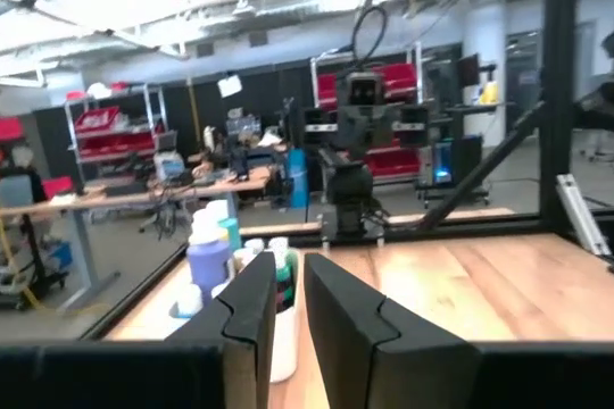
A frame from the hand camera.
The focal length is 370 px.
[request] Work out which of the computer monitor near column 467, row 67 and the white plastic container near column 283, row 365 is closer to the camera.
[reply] It looks like the white plastic container is nearer.
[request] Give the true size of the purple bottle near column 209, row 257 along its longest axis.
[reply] 7.3 cm or so.
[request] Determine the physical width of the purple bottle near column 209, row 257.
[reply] I'd put it at 4.7 cm.
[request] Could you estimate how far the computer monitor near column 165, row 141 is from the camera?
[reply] 443.4 cm or so.
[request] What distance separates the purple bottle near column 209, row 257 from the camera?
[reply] It's roughly 40.4 cm from the lens.
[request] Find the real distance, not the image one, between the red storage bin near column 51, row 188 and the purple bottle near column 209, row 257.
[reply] That's roughly 262.7 cm.
